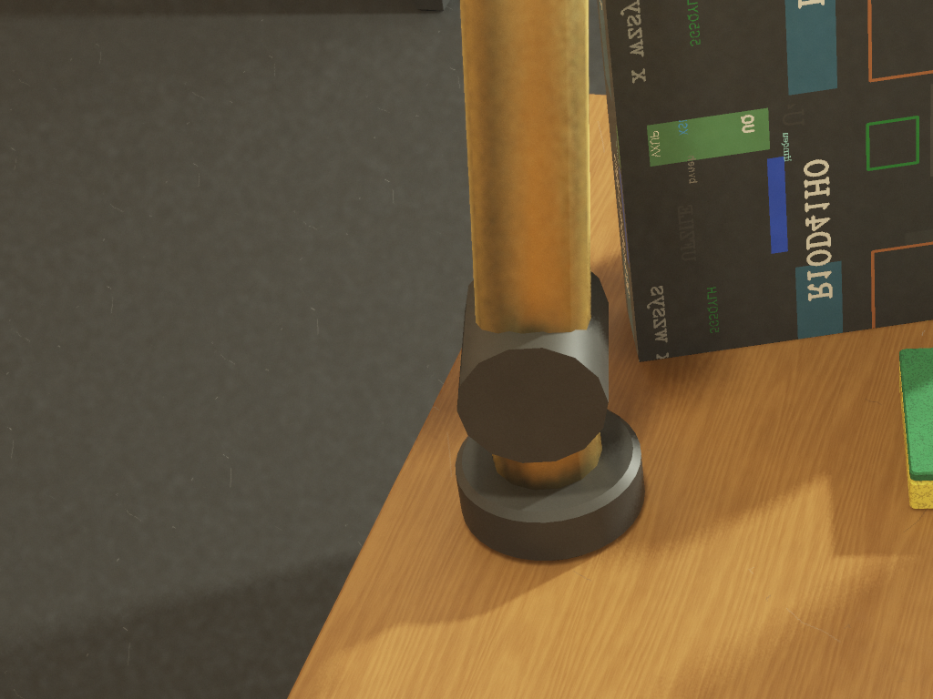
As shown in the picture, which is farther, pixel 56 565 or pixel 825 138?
pixel 56 565

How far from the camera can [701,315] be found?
1.305 m

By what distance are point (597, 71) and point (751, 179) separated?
157.9cm

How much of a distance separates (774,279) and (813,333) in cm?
4.7

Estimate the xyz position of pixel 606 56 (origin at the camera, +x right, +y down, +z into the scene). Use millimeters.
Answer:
(75, -157, 1228)

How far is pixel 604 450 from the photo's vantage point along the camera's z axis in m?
1.213

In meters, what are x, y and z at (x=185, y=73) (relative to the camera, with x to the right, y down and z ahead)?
(-0.358, -0.352, 2.925)

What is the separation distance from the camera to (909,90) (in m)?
1.224

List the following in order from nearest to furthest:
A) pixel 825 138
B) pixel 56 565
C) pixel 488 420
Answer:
pixel 488 420 → pixel 825 138 → pixel 56 565

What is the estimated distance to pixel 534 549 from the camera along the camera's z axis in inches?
46.99

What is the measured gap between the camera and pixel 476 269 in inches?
44.51

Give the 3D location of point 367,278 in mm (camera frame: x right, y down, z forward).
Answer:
(-109, -79, 2530)

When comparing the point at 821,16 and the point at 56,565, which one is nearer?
the point at 821,16

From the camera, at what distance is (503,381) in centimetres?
113.5

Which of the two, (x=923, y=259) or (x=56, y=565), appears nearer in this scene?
(x=923, y=259)

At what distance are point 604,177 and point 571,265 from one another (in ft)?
1.217

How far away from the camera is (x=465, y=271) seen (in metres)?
2.517

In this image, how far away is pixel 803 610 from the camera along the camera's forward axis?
115.3 centimetres

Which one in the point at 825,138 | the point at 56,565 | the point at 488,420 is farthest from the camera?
the point at 56,565

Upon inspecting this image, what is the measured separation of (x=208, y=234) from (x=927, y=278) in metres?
1.447

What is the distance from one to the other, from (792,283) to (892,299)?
6.1 centimetres

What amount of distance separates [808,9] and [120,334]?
1.435 metres

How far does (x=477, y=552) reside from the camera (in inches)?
47.83
